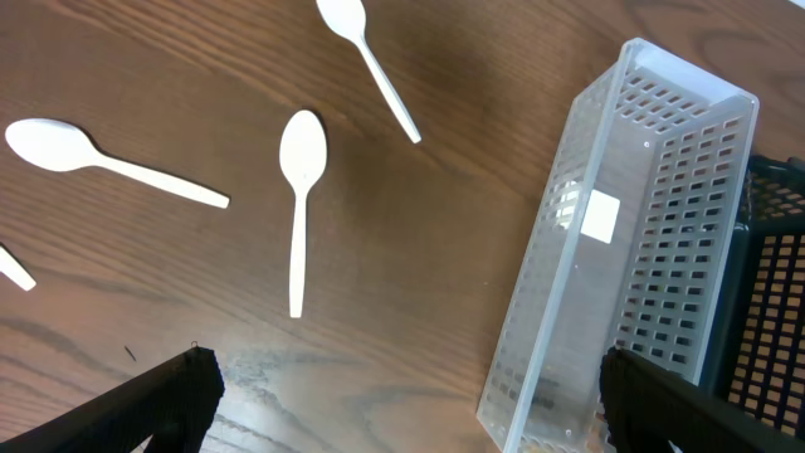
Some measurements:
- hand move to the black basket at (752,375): Right 31.5 cm / down 21.0 cm / forward 20.0 cm.
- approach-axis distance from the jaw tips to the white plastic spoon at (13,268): 18.1 cm.
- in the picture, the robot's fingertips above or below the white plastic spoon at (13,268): Below.
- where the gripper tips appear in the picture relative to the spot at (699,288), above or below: Below.
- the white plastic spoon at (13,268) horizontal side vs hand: Left.
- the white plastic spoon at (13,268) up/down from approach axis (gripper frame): Down 8.6 cm.
